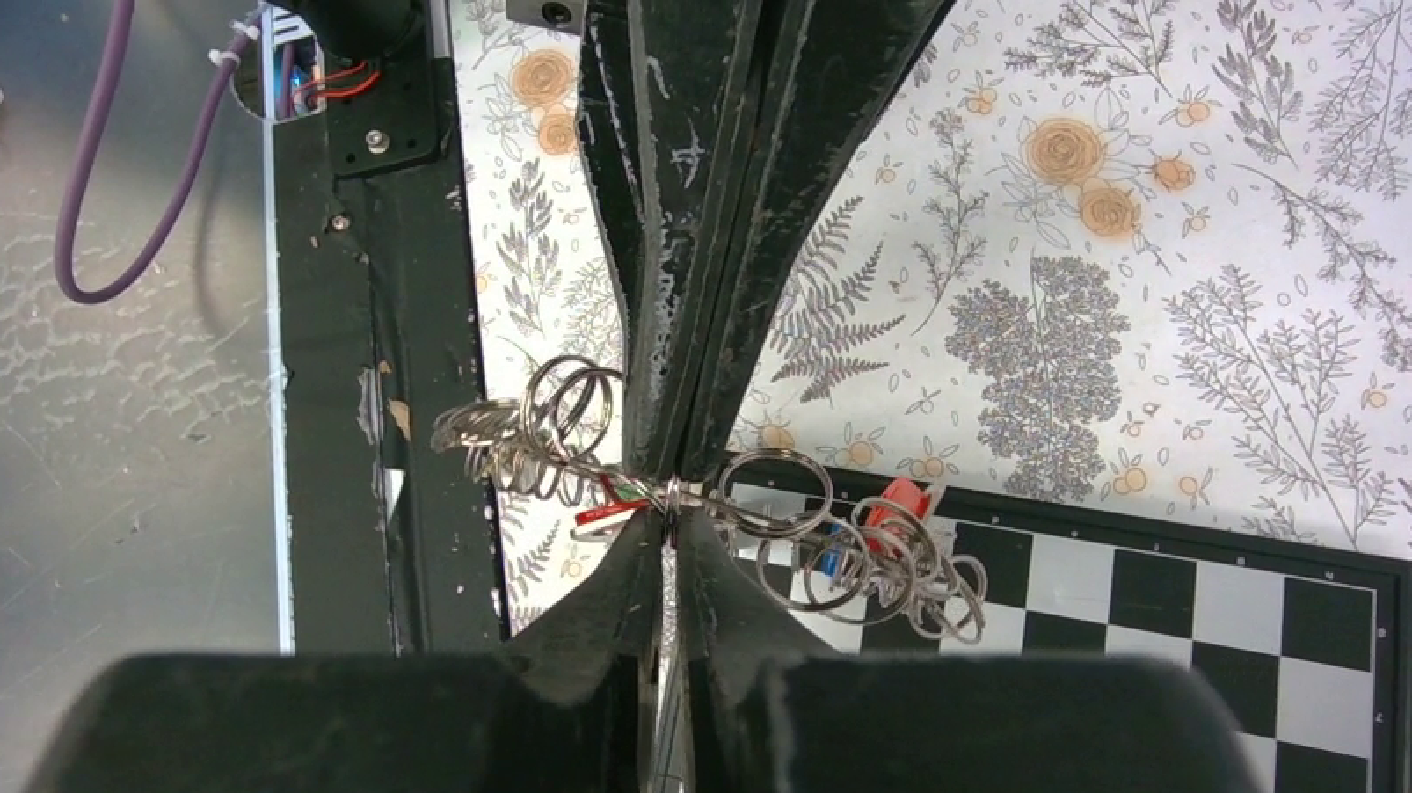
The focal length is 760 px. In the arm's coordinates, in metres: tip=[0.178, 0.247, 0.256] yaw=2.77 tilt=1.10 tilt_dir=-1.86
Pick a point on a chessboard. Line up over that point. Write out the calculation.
Chessboard: pixel (1270, 614)
Going straight down, the gripper lands at: (747, 570)
Gap right in the image: about 0.232 m
Gap up in the image: about -0.021 m
Image right, in the arm's axes = (cos(yaw), sin(yaw)) = (cos(2.77), sin(2.77)) = (-0.932, 0.363)
Image up, in the arm's axes = (-sin(yaw), cos(yaw)) = (-0.363, -0.932)
Move = gap right * image right + gap up * image up = 0.232 * (-0.932, 0.363) + (-0.021) * (-0.363, -0.932) = (-0.209, 0.104) m
New position = tip + move = (0.178, 0.247) + (-0.209, 0.104) = (-0.031, 0.351) m
Length of the move = sqrt((-0.209)^2 + 0.104^2) = 0.233 m
Already lined up (within 0.02 m)? 0.233 >= 0.02, so no
